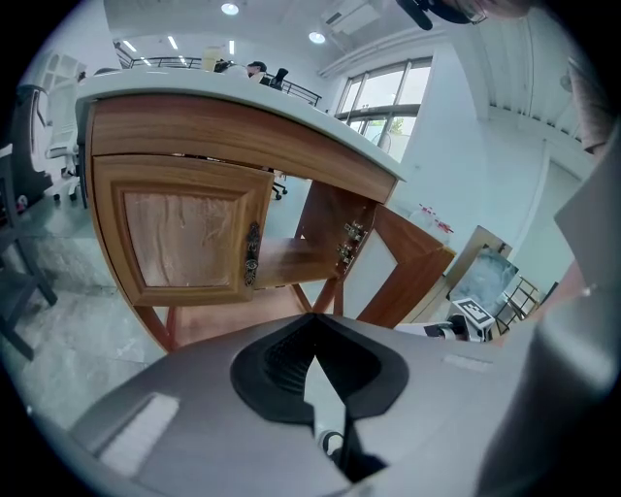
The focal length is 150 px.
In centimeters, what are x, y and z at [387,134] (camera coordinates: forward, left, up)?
(286.5, -188.9, 272.4)

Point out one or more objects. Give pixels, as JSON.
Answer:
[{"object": "open door", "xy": [412, 267]}]

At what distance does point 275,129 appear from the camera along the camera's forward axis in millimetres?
158

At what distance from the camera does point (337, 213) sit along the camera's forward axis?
47.7 centimetres

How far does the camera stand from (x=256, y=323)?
51.0cm

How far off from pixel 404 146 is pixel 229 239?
390.5 centimetres

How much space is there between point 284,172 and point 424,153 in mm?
3076

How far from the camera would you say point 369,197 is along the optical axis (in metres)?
0.304

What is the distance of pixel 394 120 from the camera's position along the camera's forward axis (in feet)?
8.723

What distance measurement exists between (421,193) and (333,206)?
2.524 m

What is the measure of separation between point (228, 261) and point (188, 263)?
70 millimetres

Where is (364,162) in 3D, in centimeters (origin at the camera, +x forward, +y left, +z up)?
(24.5, -10.0, 15.4)

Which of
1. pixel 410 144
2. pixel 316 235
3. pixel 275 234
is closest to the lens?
pixel 316 235

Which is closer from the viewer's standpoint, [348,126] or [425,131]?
[348,126]

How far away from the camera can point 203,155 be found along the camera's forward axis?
0.138 m

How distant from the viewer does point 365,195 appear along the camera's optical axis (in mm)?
295

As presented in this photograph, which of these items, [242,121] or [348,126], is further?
[348,126]

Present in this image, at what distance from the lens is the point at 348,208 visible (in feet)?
1.410
